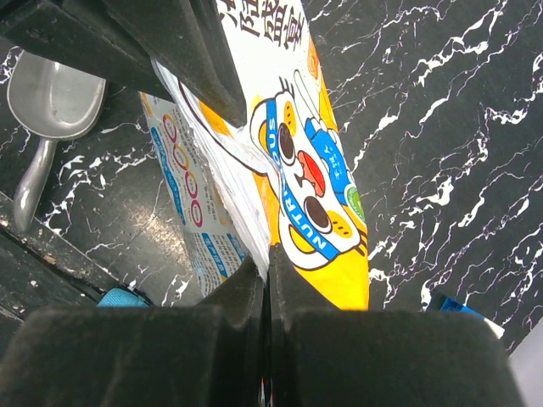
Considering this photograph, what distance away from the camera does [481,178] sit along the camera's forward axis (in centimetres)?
44.8

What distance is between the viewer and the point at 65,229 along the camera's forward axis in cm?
36.5

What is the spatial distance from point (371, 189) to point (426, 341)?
16.05 inches

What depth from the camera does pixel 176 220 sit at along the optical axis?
15.12 inches

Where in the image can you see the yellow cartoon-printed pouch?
(314, 170)

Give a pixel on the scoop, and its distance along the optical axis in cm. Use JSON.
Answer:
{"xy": [51, 97], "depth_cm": 33.9}

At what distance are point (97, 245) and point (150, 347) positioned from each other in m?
0.390

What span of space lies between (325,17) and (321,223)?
0.306 meters

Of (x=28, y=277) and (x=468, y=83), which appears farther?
(x=468, y=83)

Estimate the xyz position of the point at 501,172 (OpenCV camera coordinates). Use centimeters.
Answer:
(31.5, -4.7, 45.3)

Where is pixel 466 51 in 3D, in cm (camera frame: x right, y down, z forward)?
(25.0, -20.1, 42.3)

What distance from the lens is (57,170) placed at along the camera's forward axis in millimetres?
357

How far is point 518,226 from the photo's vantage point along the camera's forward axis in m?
0.468

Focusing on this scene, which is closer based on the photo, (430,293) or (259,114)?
(259,114)

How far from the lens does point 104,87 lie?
0.342 meters

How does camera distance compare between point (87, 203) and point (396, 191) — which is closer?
point (87, 203)

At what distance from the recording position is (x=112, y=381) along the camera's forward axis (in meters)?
0.029

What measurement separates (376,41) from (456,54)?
112mm

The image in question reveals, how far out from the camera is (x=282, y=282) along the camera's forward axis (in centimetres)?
9.6
